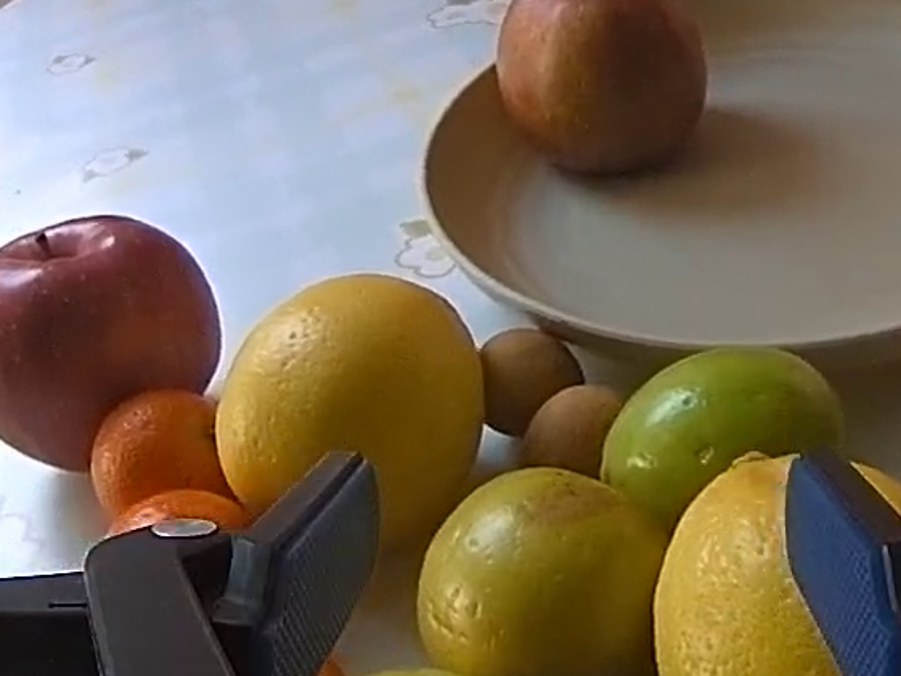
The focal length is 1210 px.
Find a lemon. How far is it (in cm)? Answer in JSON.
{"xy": [365, 362], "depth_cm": 23.2}
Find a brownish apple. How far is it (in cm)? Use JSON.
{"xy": [598, 50], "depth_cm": 33.6}
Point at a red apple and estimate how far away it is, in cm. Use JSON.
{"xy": [97, 312], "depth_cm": 25.8}
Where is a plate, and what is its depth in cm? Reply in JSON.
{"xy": [892, 166], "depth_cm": 34.1}
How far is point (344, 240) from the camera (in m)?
0.358
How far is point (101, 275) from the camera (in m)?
0.261
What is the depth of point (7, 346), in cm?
25.2
